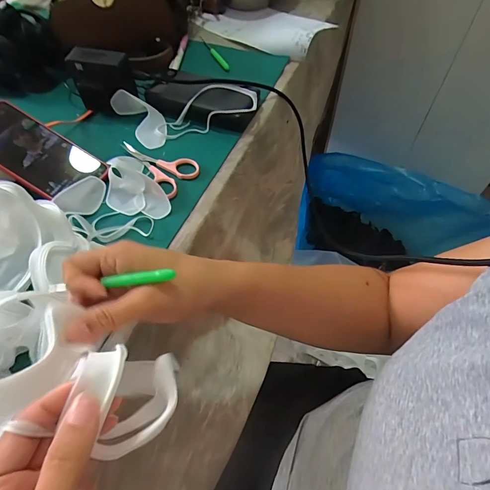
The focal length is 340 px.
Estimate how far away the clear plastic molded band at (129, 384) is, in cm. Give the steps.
Opposite edges: (117, 345), (117, 459)
Physical size across the view ≈ 7.4 cm
Apparent size = 459 - 345 = 114 px
Depth = focal length * physical size / apparent size = 340 * 7.4 / 114 = 22.1 cm
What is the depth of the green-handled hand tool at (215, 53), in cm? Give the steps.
Opposite edges: (201, 38), (229, 70)
Physical size across the view ≈ 7.0 cm
Apparent size = sqrt((229 - 201)^2 + (70 - 38)^2) = 43 px
Depth = focal length * physical size / apparent size = 340 * 7.0 / 43 = 55.3 cm
